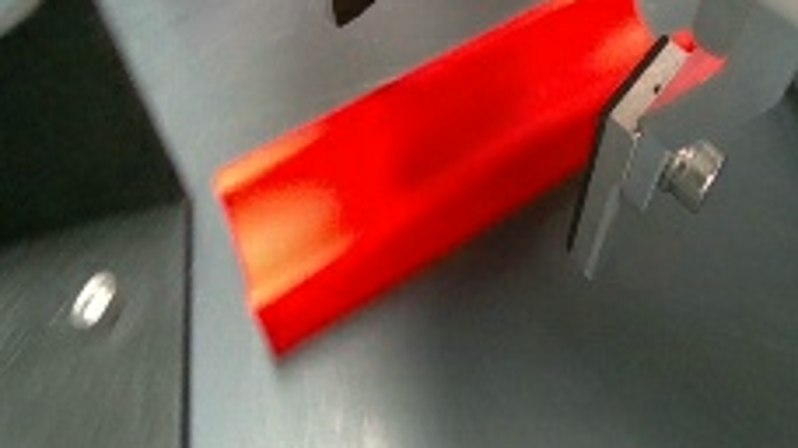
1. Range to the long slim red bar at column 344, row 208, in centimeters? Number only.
16.2
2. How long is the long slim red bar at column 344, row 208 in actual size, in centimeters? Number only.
15.0
